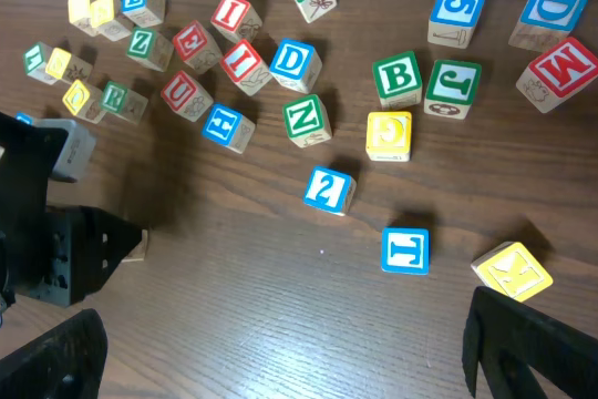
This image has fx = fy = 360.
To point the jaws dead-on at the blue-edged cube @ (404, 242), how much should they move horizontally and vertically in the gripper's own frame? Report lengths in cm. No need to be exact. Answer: Right: 9 cm and down: 6 cm.
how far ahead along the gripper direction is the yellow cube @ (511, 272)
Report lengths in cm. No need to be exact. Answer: 11 cm.
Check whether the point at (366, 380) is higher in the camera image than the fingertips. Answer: No.
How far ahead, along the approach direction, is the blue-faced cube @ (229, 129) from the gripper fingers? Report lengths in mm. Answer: 227 mm.
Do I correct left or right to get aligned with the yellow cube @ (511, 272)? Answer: Right.
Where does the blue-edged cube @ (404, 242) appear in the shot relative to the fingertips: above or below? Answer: Above.
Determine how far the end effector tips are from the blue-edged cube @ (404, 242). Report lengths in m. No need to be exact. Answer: 0.17 m.
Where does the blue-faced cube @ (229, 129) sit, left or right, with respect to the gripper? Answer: Left.
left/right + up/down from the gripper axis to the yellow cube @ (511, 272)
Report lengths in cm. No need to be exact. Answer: Right: 15 cm and down: 6 cm.
